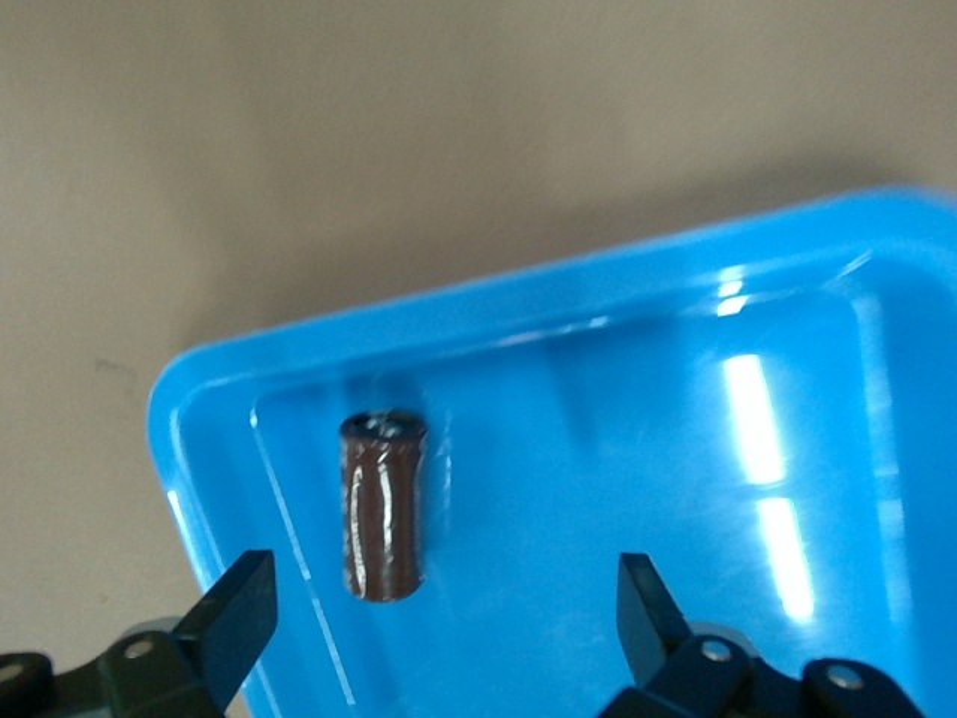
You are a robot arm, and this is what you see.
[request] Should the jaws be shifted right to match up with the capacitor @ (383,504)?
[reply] no
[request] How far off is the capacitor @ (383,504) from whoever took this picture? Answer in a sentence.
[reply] Along the camera's viewing axis, the capacitor @ (383,504) is 19.3 cm out.
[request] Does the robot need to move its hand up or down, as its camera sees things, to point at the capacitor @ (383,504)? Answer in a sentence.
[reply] Going by the hand-eye camera, the hand must shift toward the capacitor @ (383,504) up.
